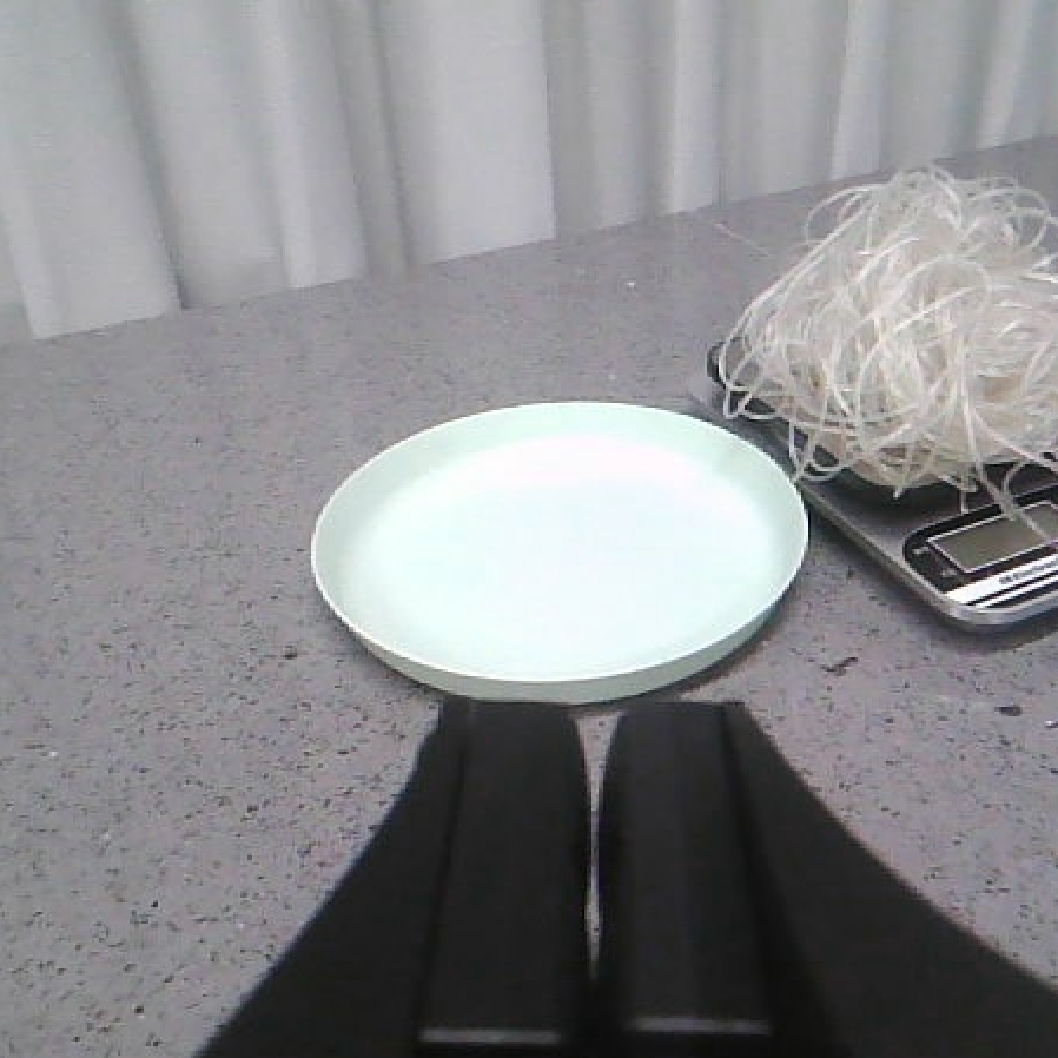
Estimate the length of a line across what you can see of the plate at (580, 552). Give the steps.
Actual size ~ 18.0 cm
Opposite edges: (312, 553), (802, 553)
Size in pixels = 802 - 312 = 490 px
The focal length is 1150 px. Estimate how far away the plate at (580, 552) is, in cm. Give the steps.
Depth = focal length * actual size / size in pixels = 1150 * 18.0 / 490 = 42.2 cm
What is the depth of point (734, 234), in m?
0.74
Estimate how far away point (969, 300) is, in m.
0.41
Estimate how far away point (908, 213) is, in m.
0.44
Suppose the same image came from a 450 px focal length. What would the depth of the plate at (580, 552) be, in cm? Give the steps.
Depth = focal length * actual size / size in pixels = 450 * 18.0 / 490 = 16.5 cm
